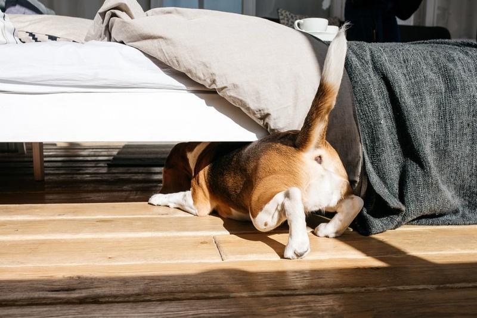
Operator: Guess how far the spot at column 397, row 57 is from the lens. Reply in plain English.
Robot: That's 1.77 meters.
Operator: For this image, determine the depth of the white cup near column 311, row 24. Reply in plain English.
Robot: It's roughly 2.14 meters from the lens.
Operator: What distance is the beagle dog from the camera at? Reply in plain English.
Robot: Close to 1.61 meters.
